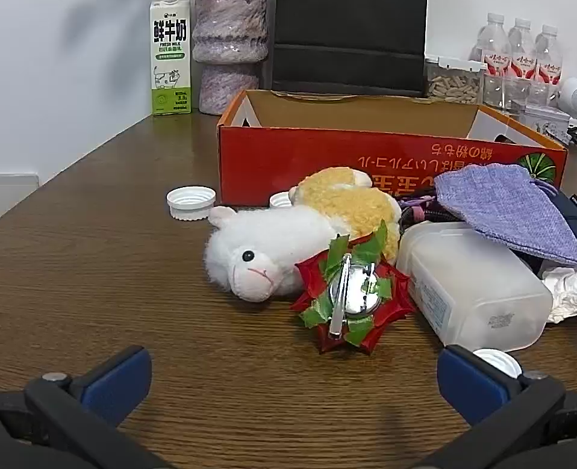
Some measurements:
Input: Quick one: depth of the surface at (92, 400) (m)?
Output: About 0.103 m from the camera.
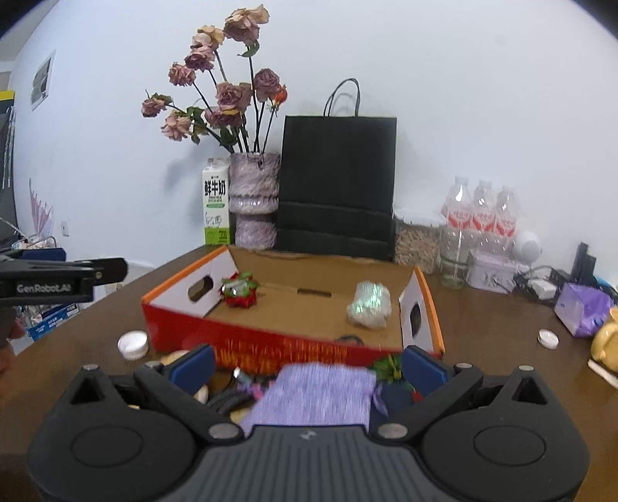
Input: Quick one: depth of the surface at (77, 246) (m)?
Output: About 1.171 m from the camera.
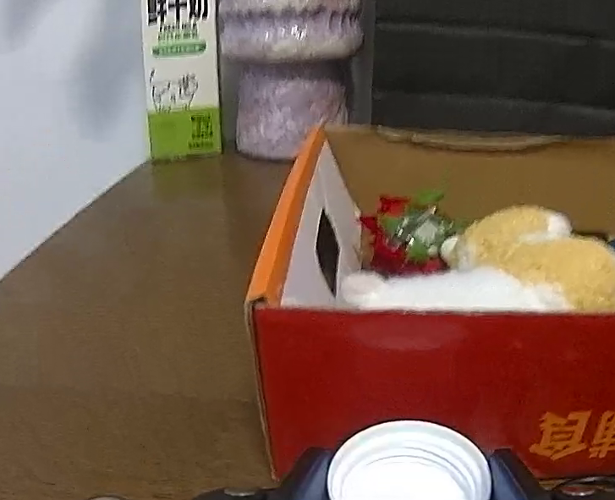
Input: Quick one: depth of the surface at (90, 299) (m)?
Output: About 0.356 m from the camera.
